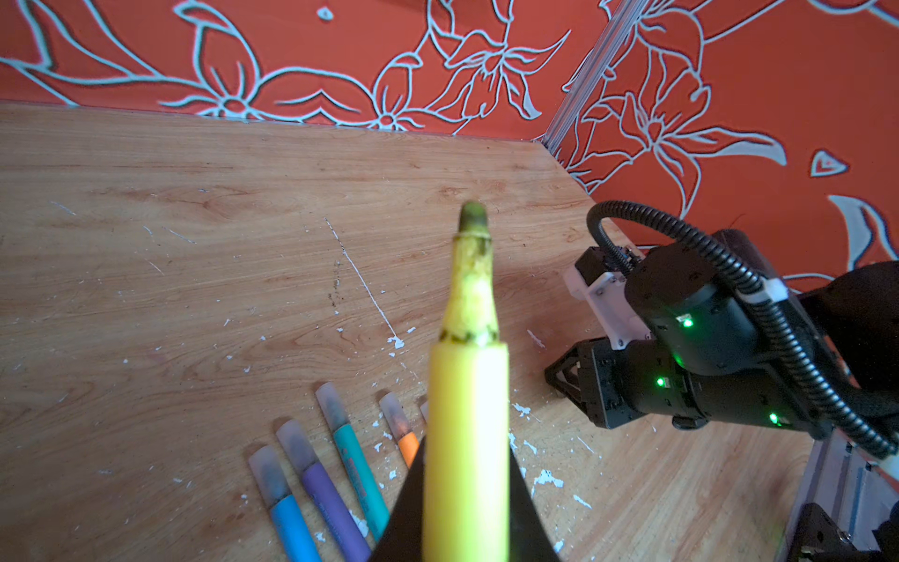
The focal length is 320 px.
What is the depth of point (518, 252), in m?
0.486
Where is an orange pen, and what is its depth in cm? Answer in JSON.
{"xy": [401, 428], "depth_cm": 26.5}
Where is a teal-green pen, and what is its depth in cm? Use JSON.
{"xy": [372, 504], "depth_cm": 7.0}
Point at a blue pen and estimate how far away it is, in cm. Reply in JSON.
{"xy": [282, 506], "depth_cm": 21.0}
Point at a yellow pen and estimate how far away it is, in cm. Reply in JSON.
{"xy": [466, 455], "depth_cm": 5.2}
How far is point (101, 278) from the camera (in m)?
0.260
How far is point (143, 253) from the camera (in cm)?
28.4
